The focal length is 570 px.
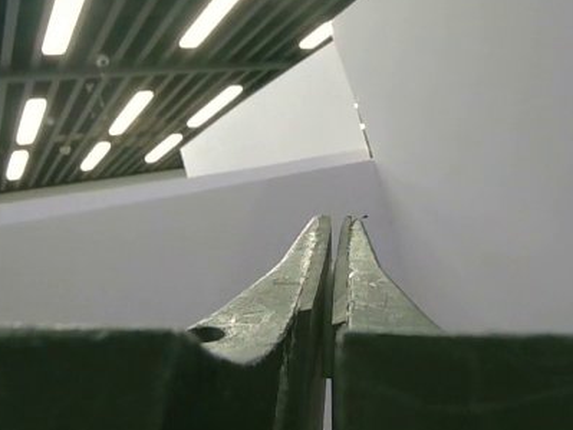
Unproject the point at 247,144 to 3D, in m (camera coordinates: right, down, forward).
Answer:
(-0.125, -0.236, 1.889)

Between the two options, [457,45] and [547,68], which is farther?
[457,45]

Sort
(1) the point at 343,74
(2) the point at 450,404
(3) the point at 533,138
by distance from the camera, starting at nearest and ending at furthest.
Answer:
1. (2) the point at 450,404
2. (3) the point at 533,138
3. (1) the point at 343,74

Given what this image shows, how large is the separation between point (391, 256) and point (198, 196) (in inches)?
16.85

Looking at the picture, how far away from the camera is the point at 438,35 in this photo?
3.285 feet

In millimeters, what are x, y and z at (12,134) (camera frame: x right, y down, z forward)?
(-2139, -645, 4662)

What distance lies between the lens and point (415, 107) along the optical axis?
1.09 m

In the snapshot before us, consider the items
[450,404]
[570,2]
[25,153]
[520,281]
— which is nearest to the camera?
[450,404]

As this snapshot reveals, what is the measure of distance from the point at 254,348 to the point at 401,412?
0.136 ft

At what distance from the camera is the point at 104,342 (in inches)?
1.41

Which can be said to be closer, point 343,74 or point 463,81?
point 463,81

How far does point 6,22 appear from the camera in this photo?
10.258ft

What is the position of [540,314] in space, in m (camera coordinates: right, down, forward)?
(0.424, 0.166, 0.913)

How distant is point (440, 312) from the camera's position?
3.741 ft

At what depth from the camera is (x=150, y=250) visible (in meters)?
1.01

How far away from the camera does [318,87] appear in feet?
4.71

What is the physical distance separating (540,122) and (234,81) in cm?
403.3

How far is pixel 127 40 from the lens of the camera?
366.5 cm

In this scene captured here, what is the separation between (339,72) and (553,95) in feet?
2.02

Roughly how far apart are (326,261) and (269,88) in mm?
1620

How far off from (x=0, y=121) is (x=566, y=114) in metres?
4.44

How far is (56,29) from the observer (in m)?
3.27

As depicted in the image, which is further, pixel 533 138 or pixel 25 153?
pixel 25 153
